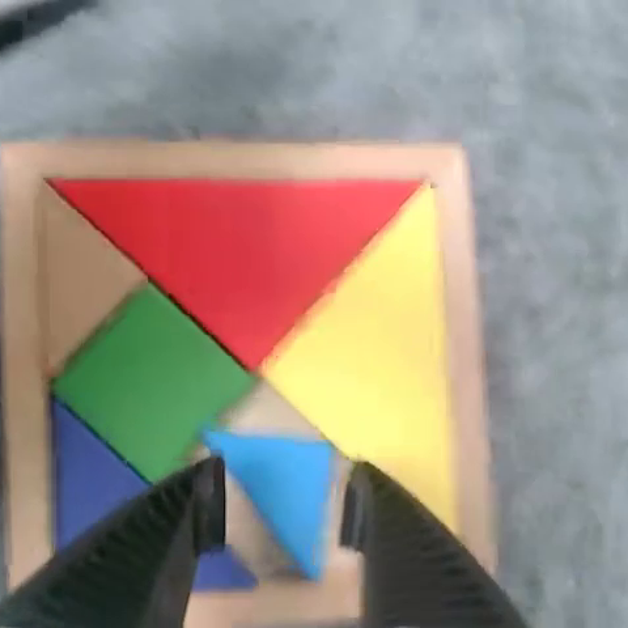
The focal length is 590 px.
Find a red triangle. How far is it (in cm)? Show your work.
Position in the image: (245, 251)
Edge pixels: (234, 181), (234, 355)
Span in the image = 355 - 181 = 174 px
Actual span ~ 4.2 cm
Distance = focal length * actual span / span in the image = 590 * 4.2 / 174 = 14.2 cm
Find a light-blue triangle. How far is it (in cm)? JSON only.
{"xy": [283, 474], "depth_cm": 14.9}
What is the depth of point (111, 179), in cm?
13.7
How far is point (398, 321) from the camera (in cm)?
14.9
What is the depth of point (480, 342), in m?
0.155
